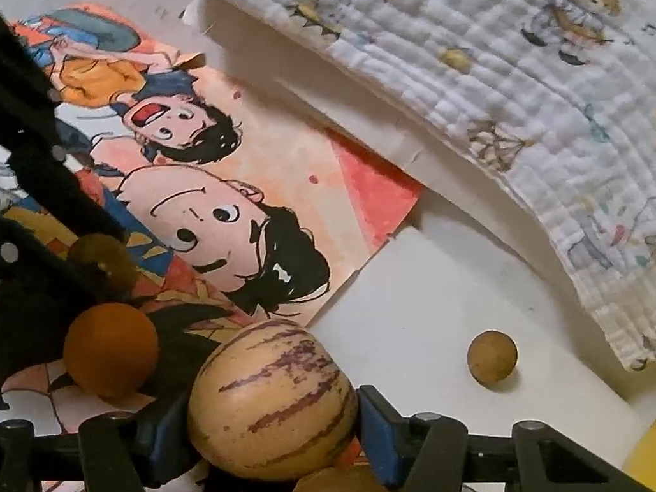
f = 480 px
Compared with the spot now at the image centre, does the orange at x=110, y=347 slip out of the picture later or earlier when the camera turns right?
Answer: earlier
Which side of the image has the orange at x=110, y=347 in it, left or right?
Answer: left
